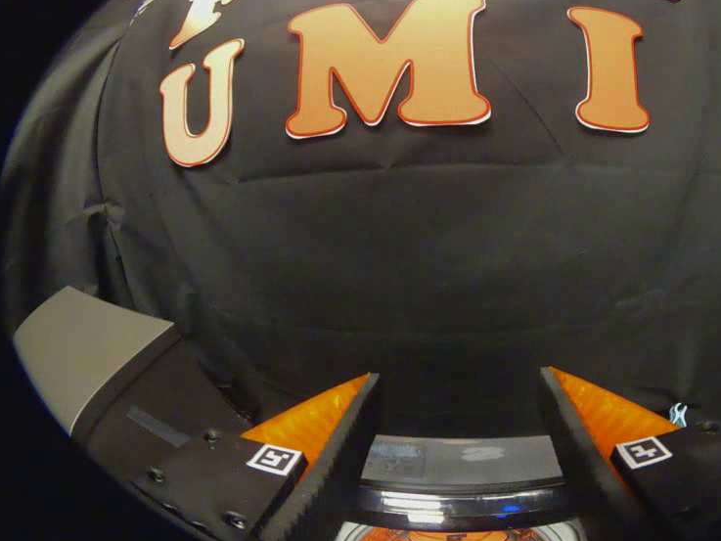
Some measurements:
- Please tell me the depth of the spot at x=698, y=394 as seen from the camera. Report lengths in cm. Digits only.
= 54.2
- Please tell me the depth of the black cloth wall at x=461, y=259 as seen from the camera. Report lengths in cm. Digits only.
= 55.6
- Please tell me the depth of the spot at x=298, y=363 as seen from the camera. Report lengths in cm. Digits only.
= 82.1
